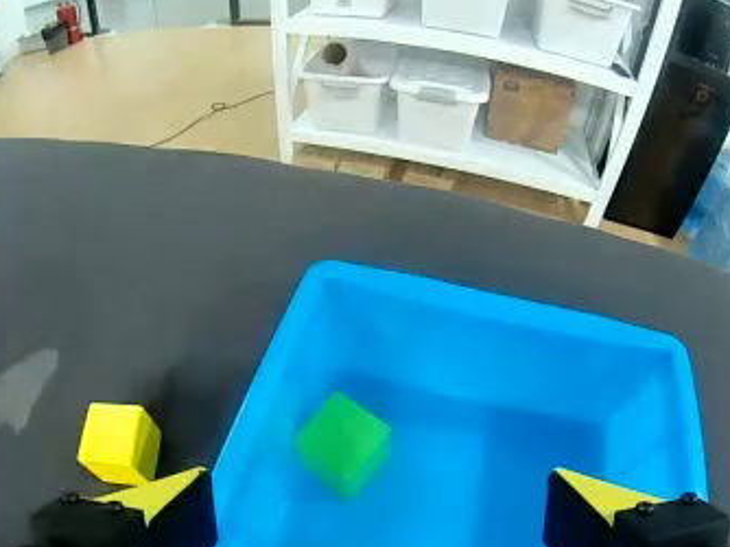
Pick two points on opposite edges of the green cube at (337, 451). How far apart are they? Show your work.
Actual span ≈ 3.3 cm
Edges: (319, 474), (369, 413)
Span in the image = √((369 - 319)² + (474 - 413)²) = 79 px
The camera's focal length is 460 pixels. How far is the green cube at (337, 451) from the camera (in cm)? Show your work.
Depth = focal length × actual span / span in the image = 460 × 3.3 / 79 = 19.2 cm
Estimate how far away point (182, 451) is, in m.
0.20
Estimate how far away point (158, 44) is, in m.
2.41
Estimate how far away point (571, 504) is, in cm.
9.3
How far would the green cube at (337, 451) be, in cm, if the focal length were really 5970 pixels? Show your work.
Depth = focal length × actual span / span in the image = 5970 × 3.3 / 79 = 249.4 cm
